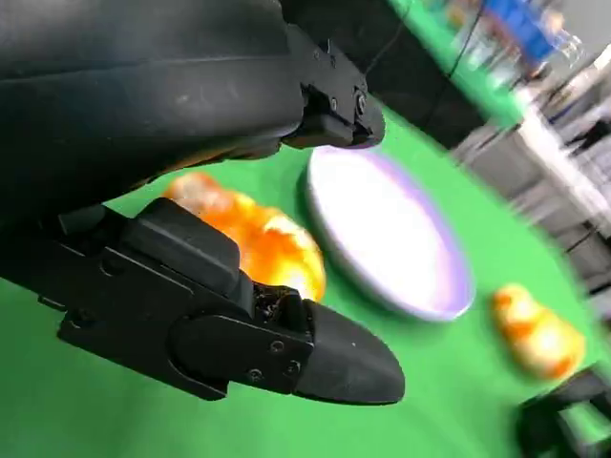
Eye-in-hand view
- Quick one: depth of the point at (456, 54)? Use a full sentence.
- The estimated depth of the point at (456, 54) from the camera is 958 millimetres.
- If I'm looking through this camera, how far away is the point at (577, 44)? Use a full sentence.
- Seen from the camera, the point at (577, 44) lies at a depth of 1245 millimetres.
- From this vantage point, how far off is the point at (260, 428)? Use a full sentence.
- The point at (260, 428) has a depth from the camera of 180 millimetres.
